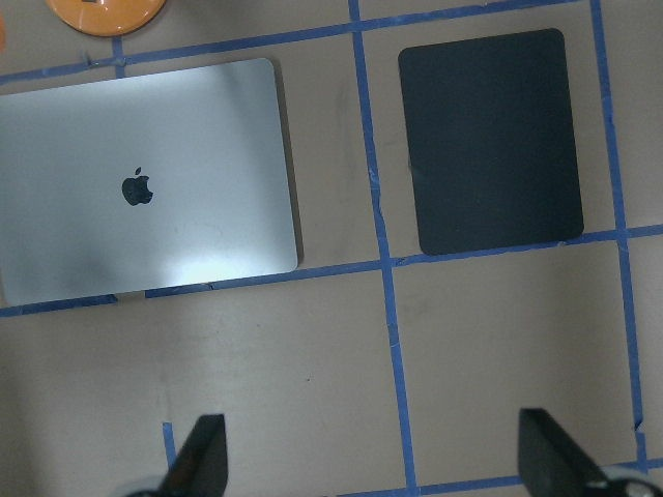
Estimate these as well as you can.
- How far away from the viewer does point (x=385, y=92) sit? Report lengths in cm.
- 47.3 centimetres
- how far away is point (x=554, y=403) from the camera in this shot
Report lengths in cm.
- 48.5 centimetres
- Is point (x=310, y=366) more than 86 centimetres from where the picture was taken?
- no
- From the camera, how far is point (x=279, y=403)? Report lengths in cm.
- 49.2 centimetres
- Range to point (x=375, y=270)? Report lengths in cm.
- 48.2 centimetres
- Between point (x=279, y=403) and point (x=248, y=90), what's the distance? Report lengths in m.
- 0.315 metres
